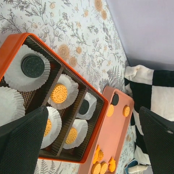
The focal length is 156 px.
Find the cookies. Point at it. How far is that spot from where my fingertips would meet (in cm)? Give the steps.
Where the fingertips would meet: at (93, 108), depth: about 14.9 cm
Cookies: at (59, 93), depth: about 38.2 cm
Forward = object depth - fingertip depth = 38.2 - 14.9 = 23.3 cm
Right of the fingertips: about -8.8 cm
Down from the fingertips: about -0.8 cm
Distance = sqrt(forward^2 + right^2 + down^2) = sqrt(23.3^2 + (-8.8)^2 + (-0.8)^2) = 24.9 cm
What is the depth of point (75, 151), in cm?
45.4
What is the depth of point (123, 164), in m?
0.833
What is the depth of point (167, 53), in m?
0.592
